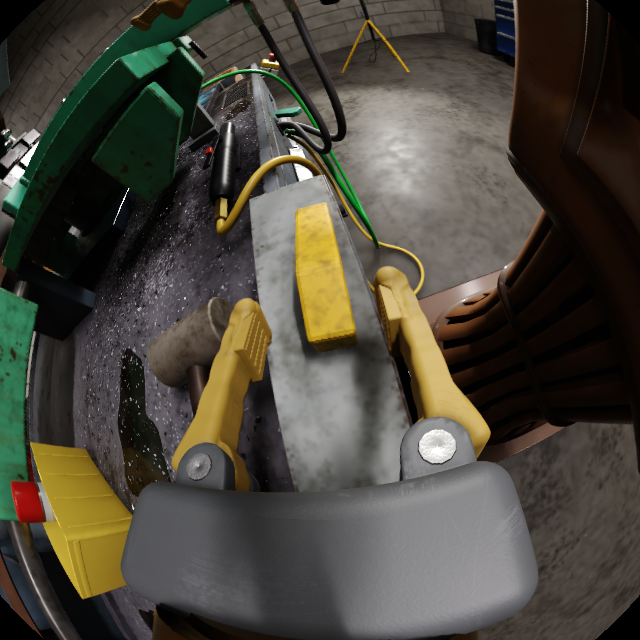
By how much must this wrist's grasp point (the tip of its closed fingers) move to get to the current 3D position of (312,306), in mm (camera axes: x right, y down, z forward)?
(-4, -1, 7)

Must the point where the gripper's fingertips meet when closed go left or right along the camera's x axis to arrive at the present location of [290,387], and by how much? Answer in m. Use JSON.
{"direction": "left", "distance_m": 0.019}

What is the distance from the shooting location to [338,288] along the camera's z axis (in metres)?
0.14

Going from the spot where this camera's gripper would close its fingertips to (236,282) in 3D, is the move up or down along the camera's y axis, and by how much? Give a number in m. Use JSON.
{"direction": "up", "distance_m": 0.034}

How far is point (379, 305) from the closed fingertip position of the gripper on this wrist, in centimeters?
3.2

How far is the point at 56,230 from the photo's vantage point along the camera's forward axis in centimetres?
32.3

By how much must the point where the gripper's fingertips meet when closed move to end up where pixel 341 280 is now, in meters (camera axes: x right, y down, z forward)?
(0.013, -0.016, 0.006)

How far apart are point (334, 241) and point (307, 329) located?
5.9 centimetres

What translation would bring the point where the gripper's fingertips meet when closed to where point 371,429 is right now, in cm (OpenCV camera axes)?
(3.2, 7.4, 0.8)

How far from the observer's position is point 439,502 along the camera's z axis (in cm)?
3.1

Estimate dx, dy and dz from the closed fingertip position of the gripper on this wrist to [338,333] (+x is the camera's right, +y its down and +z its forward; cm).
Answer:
(1.1, 1.4, 0.4)

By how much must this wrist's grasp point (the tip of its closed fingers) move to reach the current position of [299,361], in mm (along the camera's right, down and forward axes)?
(-13, 35, 33)

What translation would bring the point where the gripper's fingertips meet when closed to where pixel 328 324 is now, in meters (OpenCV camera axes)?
(0.005, 0.009, 0.005)

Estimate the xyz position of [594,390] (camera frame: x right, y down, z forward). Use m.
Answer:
(0.258, 0.066, 0.131)

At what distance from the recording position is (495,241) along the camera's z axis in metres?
0.71

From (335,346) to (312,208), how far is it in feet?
0.37

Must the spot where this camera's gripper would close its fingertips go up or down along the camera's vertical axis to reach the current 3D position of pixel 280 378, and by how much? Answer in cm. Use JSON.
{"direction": "down", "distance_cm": 4.6}

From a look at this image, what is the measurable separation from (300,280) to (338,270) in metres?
0.02

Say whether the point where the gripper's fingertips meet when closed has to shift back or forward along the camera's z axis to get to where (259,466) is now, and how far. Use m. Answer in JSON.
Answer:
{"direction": "forward", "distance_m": 0.057}

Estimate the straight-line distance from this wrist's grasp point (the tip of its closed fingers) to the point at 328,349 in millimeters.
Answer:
36
